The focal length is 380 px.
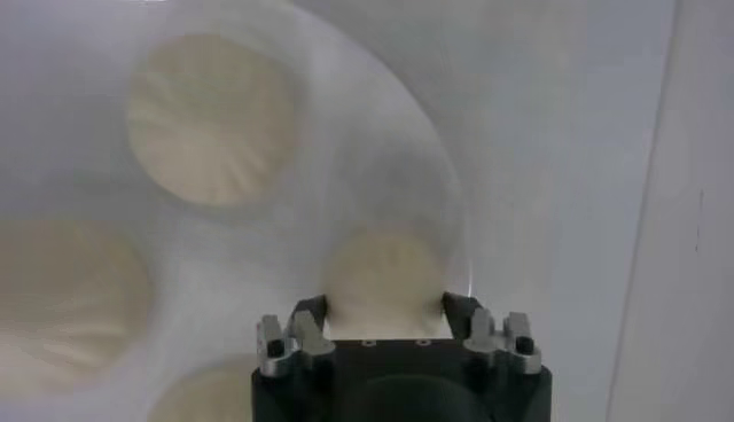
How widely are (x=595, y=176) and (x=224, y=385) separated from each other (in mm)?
327

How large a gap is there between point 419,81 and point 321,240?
124 millimetres

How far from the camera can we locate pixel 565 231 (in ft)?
1.023

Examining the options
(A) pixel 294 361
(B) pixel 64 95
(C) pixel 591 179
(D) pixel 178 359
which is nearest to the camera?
(A) pixel 294 361

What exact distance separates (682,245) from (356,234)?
32.4 cm

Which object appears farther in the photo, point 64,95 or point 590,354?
point 590,354

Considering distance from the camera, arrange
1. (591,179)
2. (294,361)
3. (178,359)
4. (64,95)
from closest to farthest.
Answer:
(294,361)
(64,95)
(178,359)
(591,179)

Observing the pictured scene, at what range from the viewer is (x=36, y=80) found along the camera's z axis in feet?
0.577

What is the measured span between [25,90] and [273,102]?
0.403ft

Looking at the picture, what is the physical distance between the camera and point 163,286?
0.230 m

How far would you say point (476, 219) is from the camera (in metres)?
0.276

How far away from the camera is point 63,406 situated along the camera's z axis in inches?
8.64

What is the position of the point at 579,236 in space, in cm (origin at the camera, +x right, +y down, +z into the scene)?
(17.8, 1.6, 31.8)

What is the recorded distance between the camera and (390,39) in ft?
0.796

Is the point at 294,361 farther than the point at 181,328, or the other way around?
the point at 181,328

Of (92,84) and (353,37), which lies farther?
(353,37)

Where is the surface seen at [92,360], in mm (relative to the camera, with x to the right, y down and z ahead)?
(-157, 81, 212)

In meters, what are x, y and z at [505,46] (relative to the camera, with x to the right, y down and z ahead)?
(0.099, -0.126, 0.276)

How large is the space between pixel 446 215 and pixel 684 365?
0.317 meters

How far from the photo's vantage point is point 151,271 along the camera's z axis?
0.228 m

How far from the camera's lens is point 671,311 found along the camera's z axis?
35.9 centimetres

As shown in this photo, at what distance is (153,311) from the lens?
22.8cm

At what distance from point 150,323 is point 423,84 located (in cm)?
23.0
